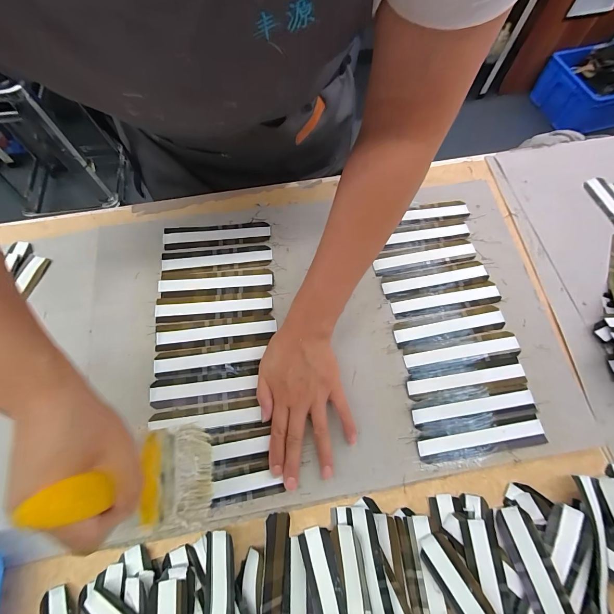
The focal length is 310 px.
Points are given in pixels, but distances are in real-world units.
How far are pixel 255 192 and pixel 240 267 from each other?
0.122 m

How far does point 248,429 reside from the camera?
0.336 meters

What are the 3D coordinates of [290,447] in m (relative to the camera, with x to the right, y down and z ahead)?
(-0.017, 0.147, 0.319)

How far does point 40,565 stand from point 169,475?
0.150 m

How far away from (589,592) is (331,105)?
61.4 centimetres

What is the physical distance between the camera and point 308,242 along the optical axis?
42.2cm

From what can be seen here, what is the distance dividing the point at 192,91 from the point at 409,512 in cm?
41.2

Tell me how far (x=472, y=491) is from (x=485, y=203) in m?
0.371

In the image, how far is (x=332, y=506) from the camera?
0.313 m

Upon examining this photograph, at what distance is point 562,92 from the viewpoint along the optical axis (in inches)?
53.19

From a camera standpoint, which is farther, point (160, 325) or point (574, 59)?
point (574, 59)

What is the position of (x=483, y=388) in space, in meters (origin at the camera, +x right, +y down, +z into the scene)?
(0.203, 0.094, 0.353)

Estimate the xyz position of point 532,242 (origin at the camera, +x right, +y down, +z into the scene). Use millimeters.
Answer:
(311, -90, 423)

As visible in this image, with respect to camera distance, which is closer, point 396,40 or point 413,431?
point 396,40

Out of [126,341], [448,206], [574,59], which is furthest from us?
[574,59]

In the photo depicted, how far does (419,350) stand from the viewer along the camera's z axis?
0.371 metres

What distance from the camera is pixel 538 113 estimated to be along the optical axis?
1.461 meters

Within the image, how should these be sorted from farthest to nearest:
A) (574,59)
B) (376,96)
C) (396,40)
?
(574,59)
(376,96)
(396,40)

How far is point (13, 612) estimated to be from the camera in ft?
0.891

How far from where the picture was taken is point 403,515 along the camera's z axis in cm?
30.7

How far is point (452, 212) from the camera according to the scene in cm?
43.6

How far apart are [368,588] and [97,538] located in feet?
0.754

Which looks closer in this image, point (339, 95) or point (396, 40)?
point (396, 40)
